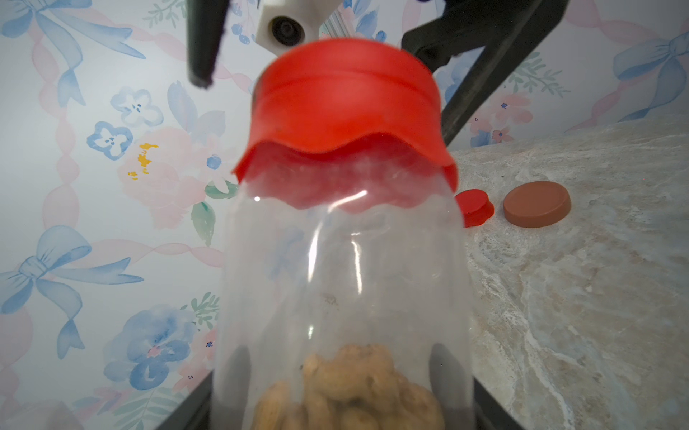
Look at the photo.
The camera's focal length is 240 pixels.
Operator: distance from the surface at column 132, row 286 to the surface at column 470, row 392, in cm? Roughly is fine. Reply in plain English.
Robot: The direct distance between the surface at column 132, row 286 and the surface at column 470, row 392 works out to 58 cm.
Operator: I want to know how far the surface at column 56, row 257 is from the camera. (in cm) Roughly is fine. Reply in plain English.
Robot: In camera coordinates, the surface at column 56, row 257 has a depth of 40 cm.
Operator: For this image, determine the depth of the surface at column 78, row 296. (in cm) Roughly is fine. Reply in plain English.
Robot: The distance between the lens and the surface at column 78, row 296 is 42 cm.
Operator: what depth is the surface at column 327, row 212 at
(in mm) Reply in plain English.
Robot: Relative to the camera, the surface at column 327, row 212 sits at a depth of 65 mm.
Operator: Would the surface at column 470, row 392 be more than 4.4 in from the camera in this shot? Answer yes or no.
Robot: No.
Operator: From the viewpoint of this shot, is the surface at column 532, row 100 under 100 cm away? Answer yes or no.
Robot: Yes.
